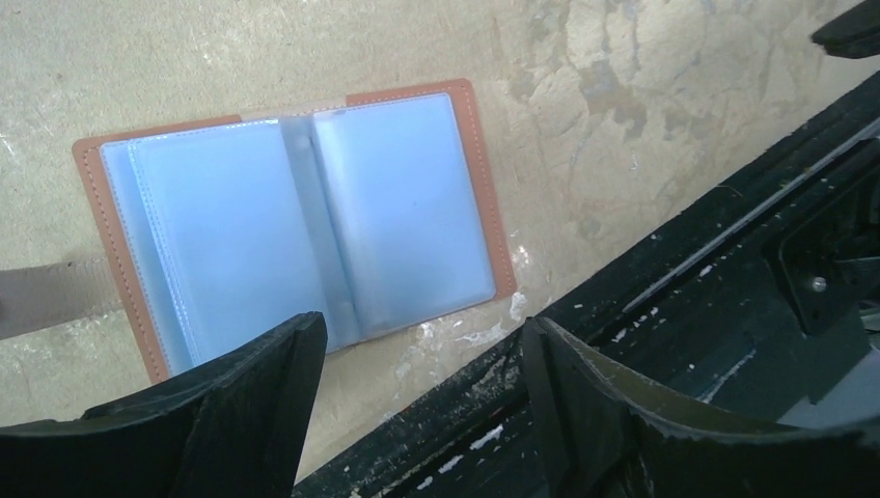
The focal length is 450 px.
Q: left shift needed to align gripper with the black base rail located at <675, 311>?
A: no
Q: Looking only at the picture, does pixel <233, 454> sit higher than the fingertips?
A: No.
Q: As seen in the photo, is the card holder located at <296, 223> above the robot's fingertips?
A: Yes.
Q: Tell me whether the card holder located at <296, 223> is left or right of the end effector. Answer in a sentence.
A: In the photo, the card holder located at <296, 223> is found to the left of the gripper.
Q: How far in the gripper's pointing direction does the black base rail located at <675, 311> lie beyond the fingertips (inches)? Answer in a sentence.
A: Projected onto the approach axis, the distance from the fingertips to the black base rail located at <675, 311> comes to 2.5 inches.
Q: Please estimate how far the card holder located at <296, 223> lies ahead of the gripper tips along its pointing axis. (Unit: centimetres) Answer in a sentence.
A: Counting only the direction the gripper points, the card holder located at <296, 223> is ahead of the jaw tips by 4.6 centimetres.
